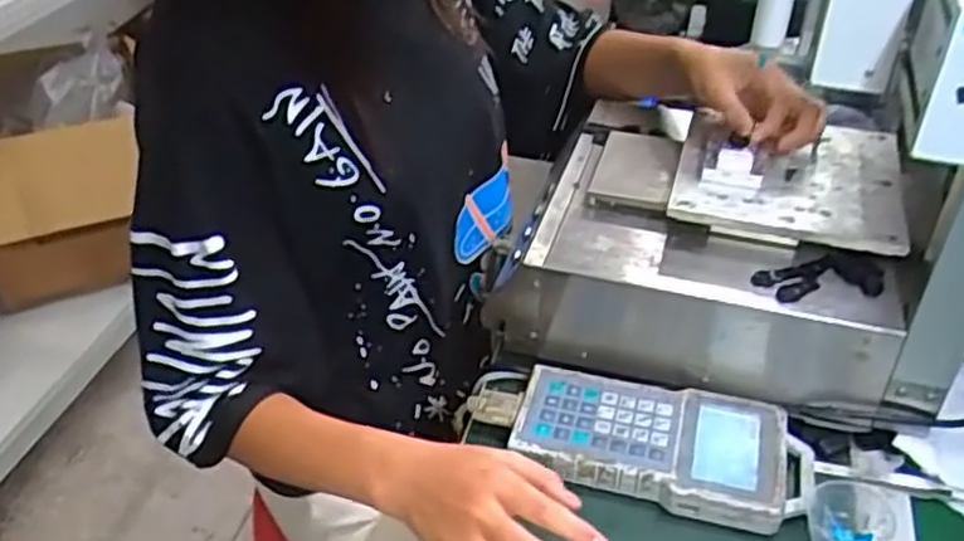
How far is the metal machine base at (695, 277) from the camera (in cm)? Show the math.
Edge pixels: (482, 309), (905, 309)
Real span ~ 38.2 cm
Apparent span = 905 - 482 = 423 px
Focal length ~ 880 px
Depth = focal length * real span / apparent span = 880 * 38.2 / 423 = 79.5 cm
